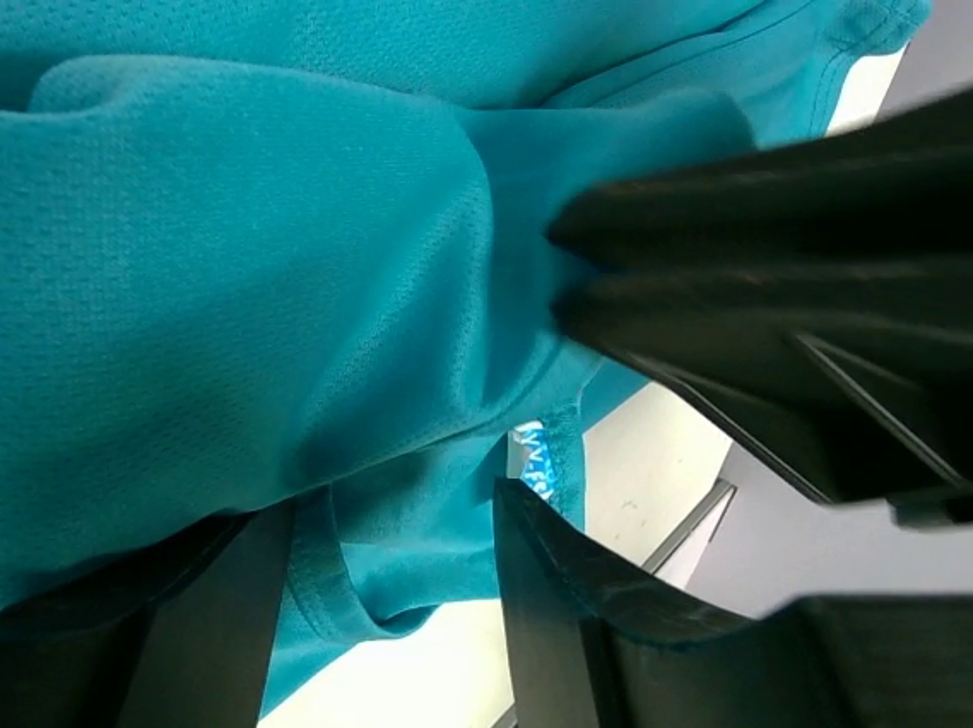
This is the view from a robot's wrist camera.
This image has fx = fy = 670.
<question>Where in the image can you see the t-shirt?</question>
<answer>column 188, row 308</answer>
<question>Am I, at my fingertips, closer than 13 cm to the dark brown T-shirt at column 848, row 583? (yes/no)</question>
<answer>not visible</answer>
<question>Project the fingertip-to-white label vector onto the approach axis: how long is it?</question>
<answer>approx. 3.4 cm</answer>
